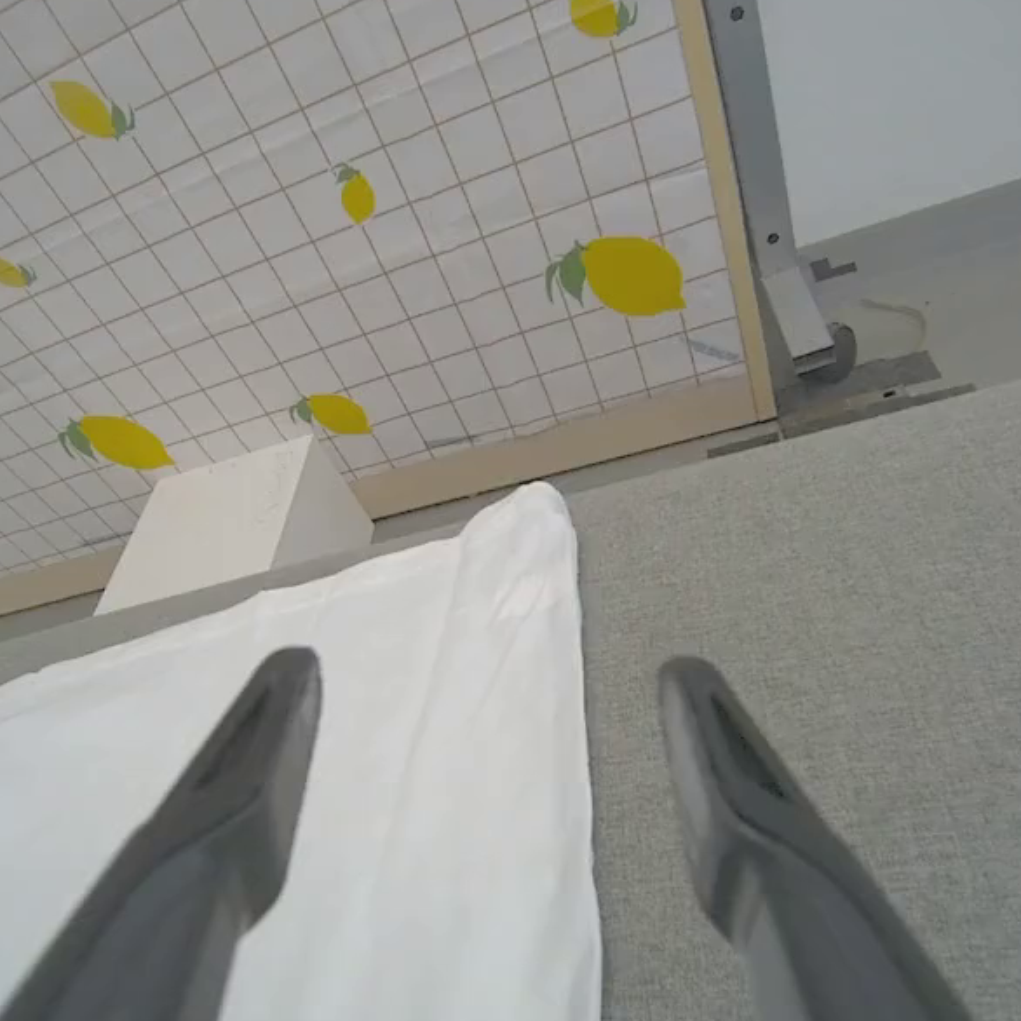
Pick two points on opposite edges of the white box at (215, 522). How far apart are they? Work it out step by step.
True size: about 25.6 cm
Edge pixels: (126, 545), (349, 488)
Size in the image = sqrt((349 - 126)^2 + (545 - 488)^2) = 230 px
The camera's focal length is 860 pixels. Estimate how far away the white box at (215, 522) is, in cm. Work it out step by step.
Depth = focal length * true size / size in the image = 860 * 25.6 / 230 = 95.7 cm
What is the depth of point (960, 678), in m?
0.24
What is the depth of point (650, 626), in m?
0.30
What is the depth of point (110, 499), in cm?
105.5
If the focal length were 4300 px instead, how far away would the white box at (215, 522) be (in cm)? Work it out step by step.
Depth = focal length * true size / size in the image = 4300 * 25.6 / 230 = 478.6 cm
